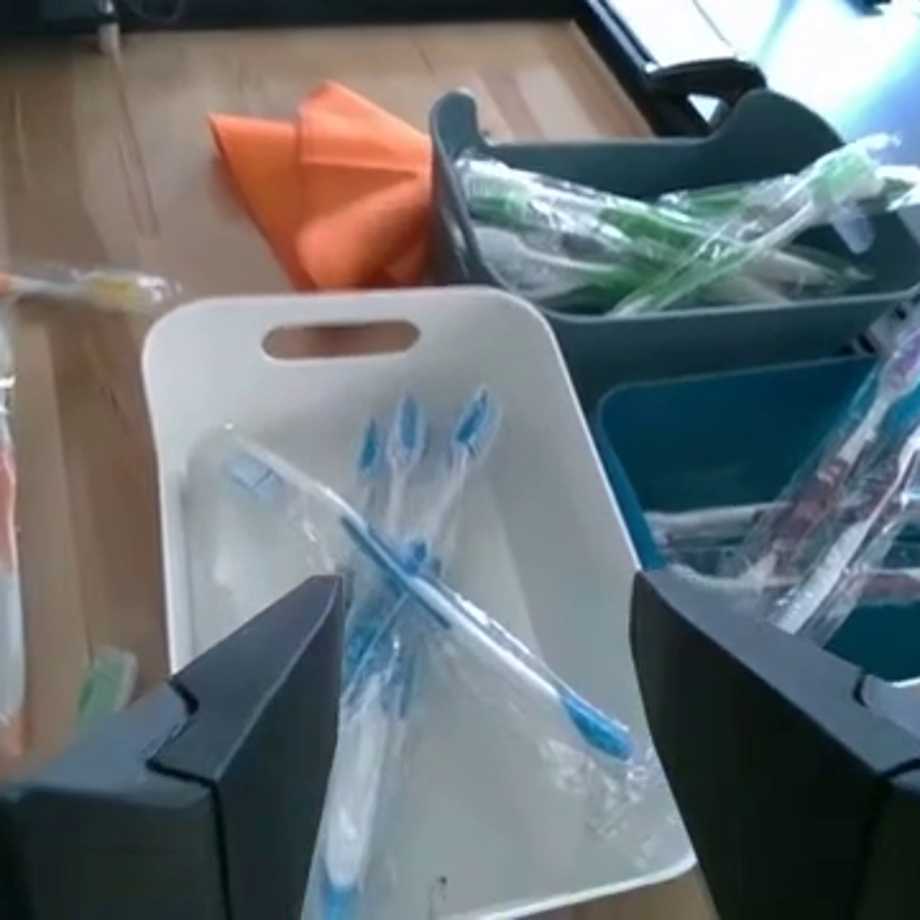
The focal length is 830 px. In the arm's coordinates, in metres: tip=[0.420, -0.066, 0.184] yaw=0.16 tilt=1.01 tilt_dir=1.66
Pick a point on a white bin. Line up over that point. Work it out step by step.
White bin: pixel (586, 466)
Going straight down, the gripper lands at: (392, 867)
Error right in the image ≈ 0.054 m
Error up in the image ≈ 0.105 m
Image right, in the arm's axes = (cos(yaw), sin(yaw)) = (cos(0.16), sin(0.16)) = (0.987, 0.159)
Image up, in the arm's axes = (-sin(yaw), cos(yaw)) = (-0.159, 0.987)
Move = error right · image right + error up · image up = 0.054 · (0.987, 0.159) + 0.105 · (-0.159, 0.987) = (0.037, 0.112) m
Target = tip + move = (0.420, -0.066) + (0.037, 0.112) = (0.457, 0.046) m
Length of the move = √(0.037² + 0.112²) = 0.118 m
Lined up before the move (within 0.02 m)? 0.118 ≥ 0.02, so no
